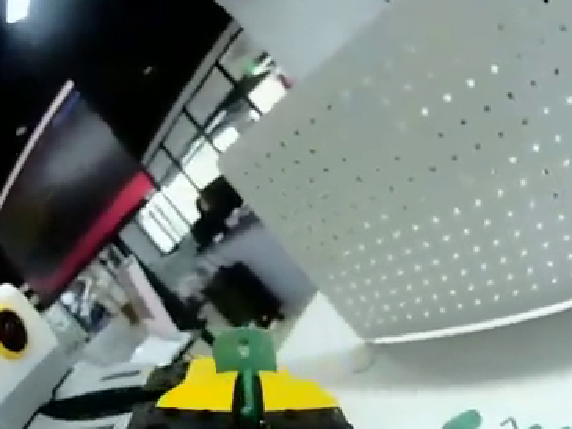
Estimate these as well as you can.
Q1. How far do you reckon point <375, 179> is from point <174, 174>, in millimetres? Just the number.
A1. 5373

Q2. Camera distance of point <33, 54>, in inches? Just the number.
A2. 68.9

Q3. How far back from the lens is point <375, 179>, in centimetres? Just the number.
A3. 33.6

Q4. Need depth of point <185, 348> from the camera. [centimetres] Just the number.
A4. 73.6

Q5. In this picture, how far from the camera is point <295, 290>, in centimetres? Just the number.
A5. 274.6

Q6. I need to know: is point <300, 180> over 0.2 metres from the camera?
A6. Yes

